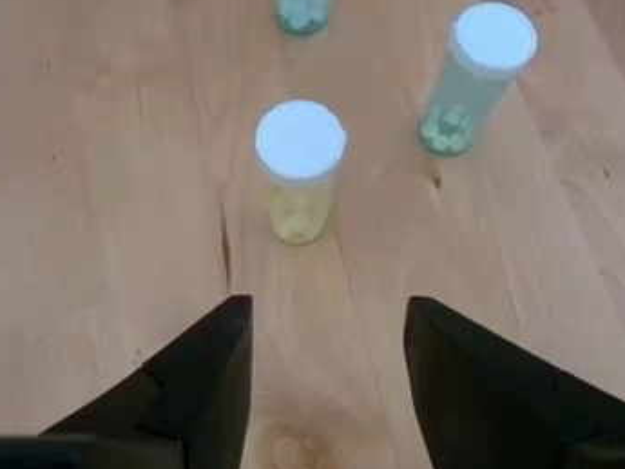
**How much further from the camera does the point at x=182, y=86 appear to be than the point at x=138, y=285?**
3.7 cm

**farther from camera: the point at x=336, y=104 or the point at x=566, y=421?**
The point at x=336, y=104

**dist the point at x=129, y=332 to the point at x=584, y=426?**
18.1 cm

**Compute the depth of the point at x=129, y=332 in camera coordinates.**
21.6 cm

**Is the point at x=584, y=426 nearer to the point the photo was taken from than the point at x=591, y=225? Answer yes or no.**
Yes

